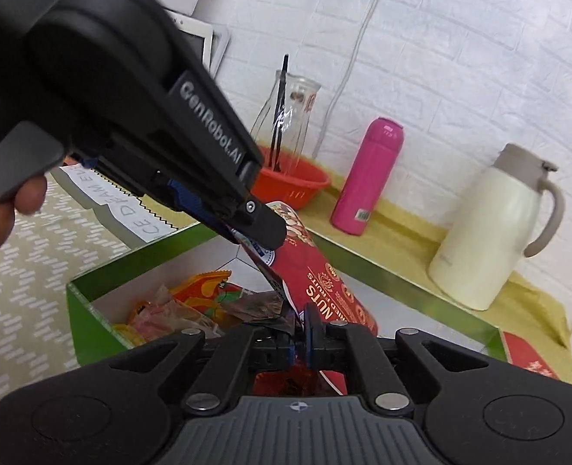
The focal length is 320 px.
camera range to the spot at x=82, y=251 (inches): 10.3
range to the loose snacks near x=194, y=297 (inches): 9.6
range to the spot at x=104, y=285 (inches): 6.6
